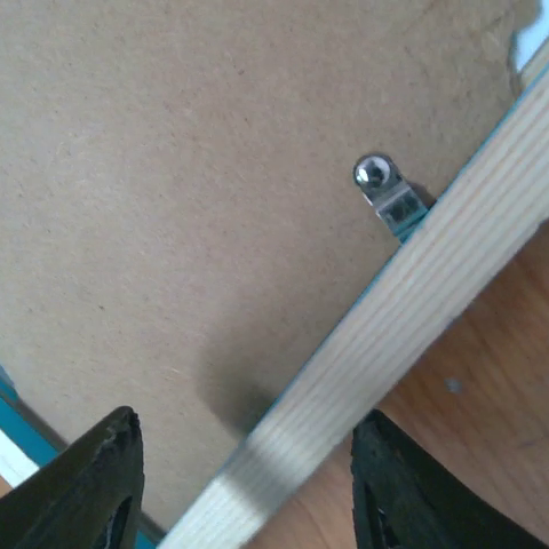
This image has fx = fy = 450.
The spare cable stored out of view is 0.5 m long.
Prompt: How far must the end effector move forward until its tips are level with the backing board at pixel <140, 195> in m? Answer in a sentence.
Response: The backing board at pixel <140, 195> is 0.044 meters ahead.

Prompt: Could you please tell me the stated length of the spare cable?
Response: The spare cable is stated to be 0.5 m long.

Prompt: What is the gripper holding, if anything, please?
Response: Nothing; its jaws are open.

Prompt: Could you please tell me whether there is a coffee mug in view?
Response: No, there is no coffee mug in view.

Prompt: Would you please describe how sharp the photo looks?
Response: The photo looks somewhat soft and slightly blurry.

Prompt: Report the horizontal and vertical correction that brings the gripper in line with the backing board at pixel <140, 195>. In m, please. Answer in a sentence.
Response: Correction is 0.029 meters to the left and 0.037 meters up.

